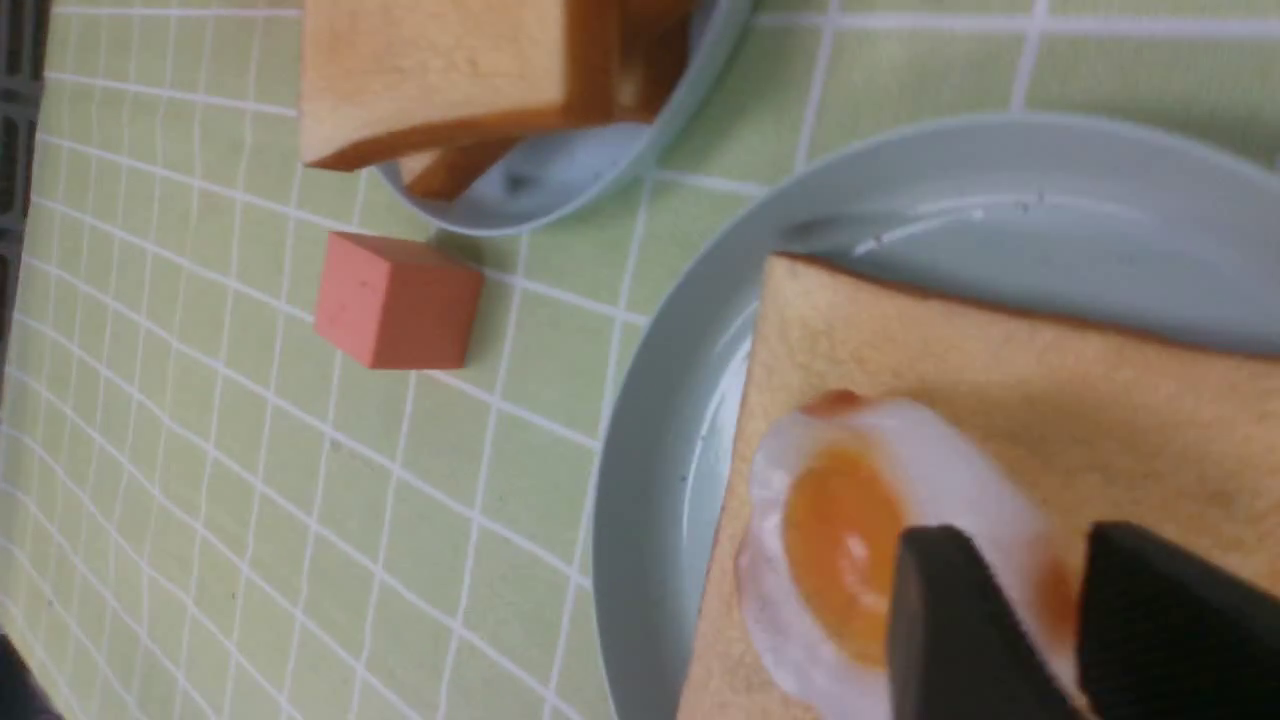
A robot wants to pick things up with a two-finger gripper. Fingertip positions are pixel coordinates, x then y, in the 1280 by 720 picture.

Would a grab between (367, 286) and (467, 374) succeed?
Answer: Yes

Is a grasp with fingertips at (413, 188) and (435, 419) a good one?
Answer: No

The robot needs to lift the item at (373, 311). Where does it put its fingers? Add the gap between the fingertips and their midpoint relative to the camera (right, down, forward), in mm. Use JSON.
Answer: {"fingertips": [[419, 386], [447, 229]], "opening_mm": 53, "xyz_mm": [-74, -22, 299]}

